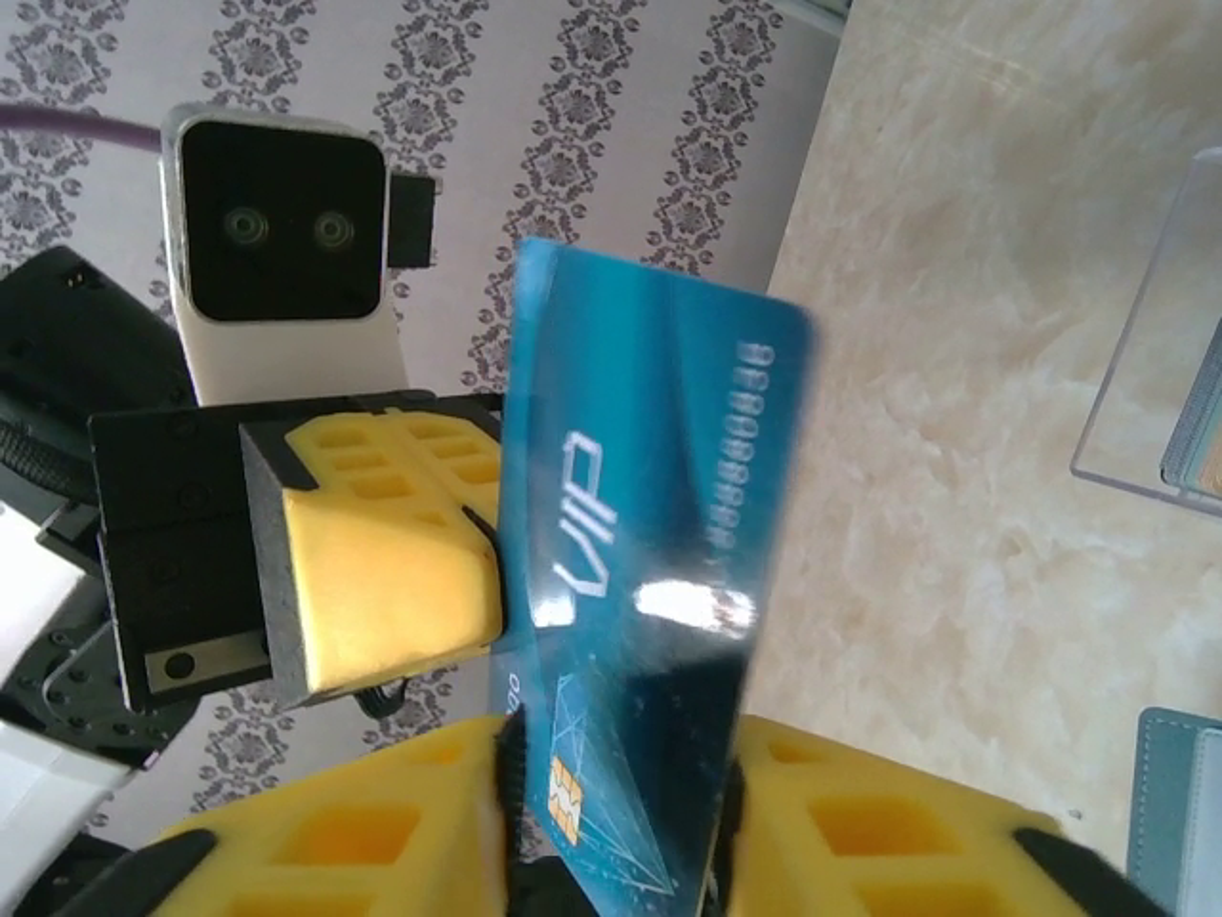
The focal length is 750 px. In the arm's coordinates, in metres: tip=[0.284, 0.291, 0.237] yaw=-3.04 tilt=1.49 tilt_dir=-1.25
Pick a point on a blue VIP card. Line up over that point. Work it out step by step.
Blue VIP card: at (655, 392)
Where the gripper would land: (616, 750)
Error right in the picture ~ 0.040 m
Error up in the picture ~ 0.017 m
Picture right, in the arm's axes = (cos(yaw), sin(yaw)) = (cos(-3.04), sin(-3.04)) = (-0.995, -0.101)
Picture up, in the arm's axes = (-sin(yaw), cos(yaw)) = (0.101, -0.995)
Move = error right * picture right + error up * picture up = 0.040 * (-0.995, -0.101) + 0.017 * (0.101, -0.995) = (-0.038, -0.021) m
New position = tip + move = (0.284, 0.291) + (-0.038, -0.021) = (0.246, 0.270) m
Distance to move = sqrt((-0.038)**2 + (-0.021)**2) = 0.043 m
Lined up before moving (within 0.02 m)? 0.043 >= 0.02, so no
